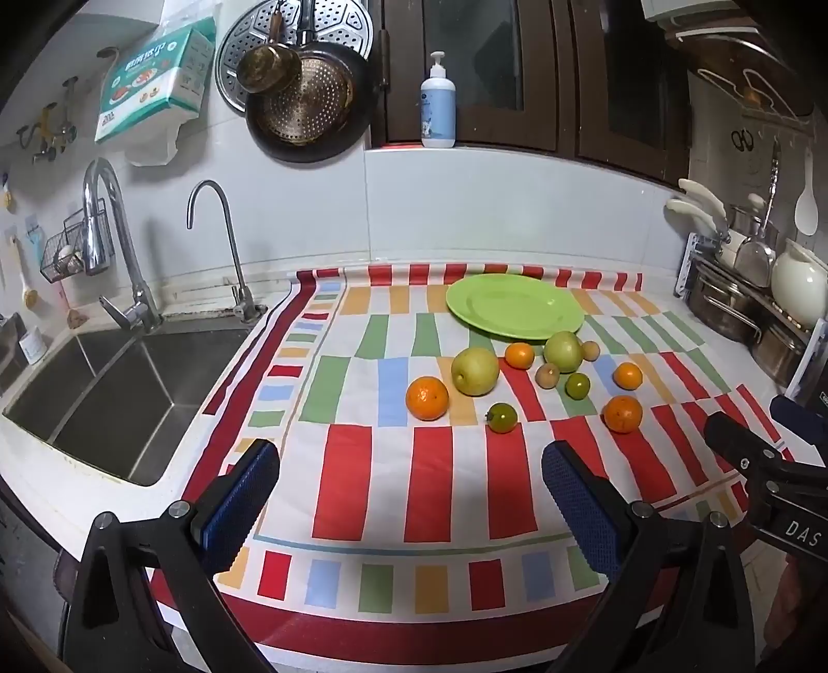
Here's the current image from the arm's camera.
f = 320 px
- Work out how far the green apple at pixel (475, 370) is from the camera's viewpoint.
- 30 centimeters
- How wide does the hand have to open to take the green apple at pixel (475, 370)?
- 5 centimeters
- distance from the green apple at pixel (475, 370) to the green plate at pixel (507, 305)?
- 22 centimeters
